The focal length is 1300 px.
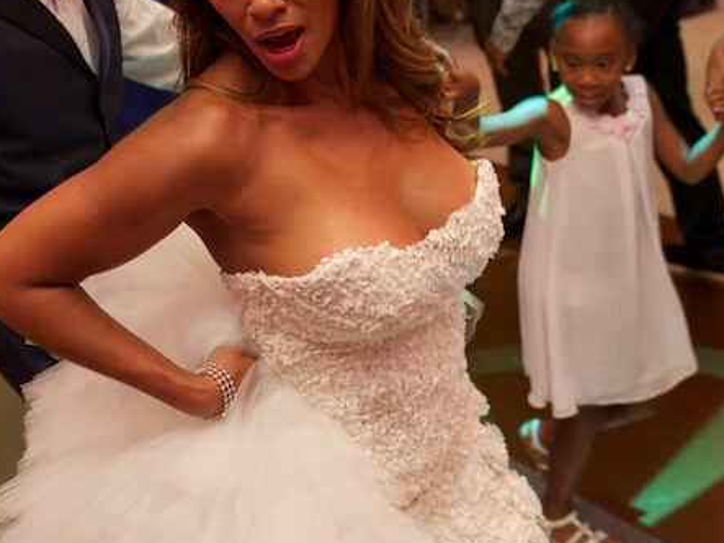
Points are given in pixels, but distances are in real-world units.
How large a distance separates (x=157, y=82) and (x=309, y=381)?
1264 millimetres

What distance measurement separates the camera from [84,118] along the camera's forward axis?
7.81ft

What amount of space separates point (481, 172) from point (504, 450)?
434 mm

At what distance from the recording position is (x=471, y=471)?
1945mm

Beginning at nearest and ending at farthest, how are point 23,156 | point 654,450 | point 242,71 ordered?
point 242,71
point 23,156
point 654,450

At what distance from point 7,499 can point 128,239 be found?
41cm

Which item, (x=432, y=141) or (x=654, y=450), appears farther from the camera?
(x=654, y=450)

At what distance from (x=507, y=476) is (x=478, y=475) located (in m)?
0.08

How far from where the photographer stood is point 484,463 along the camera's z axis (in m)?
1.99

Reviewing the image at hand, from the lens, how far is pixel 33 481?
1.79 metres

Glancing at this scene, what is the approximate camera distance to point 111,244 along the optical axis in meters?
1.67

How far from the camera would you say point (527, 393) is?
3.86m

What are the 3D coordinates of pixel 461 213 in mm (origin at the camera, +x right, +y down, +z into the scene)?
(138, -82, 1828)

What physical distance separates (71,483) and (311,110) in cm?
60

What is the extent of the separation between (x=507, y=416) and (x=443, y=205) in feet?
6.28

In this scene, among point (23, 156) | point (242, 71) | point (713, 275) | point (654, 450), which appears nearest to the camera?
point (242, 71)

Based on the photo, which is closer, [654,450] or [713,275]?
[654,450]

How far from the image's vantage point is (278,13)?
1644 millimetres

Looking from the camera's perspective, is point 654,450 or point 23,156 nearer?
point 23,156

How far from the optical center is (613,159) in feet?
9.75

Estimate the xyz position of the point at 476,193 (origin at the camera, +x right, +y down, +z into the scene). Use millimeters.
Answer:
(162, -112, 1873)

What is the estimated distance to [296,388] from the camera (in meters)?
1.79

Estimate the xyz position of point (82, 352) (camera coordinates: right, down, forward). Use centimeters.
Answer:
(-37, 11, 171)
